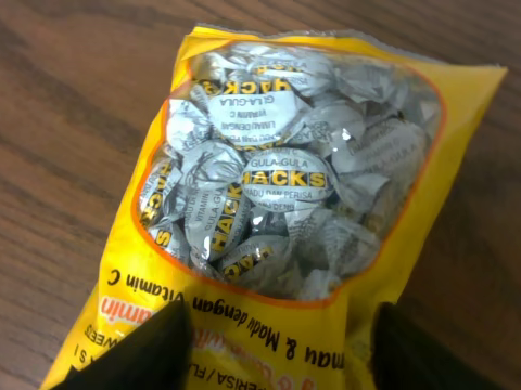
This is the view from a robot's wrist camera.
> Tell me which way, left or right, the TCP should go for the big yellow bag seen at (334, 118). Tell me briefly.
right
> How far away along the pointing direction is the big yellow bag from the gripper fingertips? Tell me briefly.
The big yellow bag: 2.4 cm.
> In 3D, how far are the fingertips from the long yellow packet? Tell me briefly.
Something like 1.3 cm.
> Does the robot need to move its hand up or down, as its camera sees things, to point at the big yellow bag? Answer in a sentence.
Move up in the image.
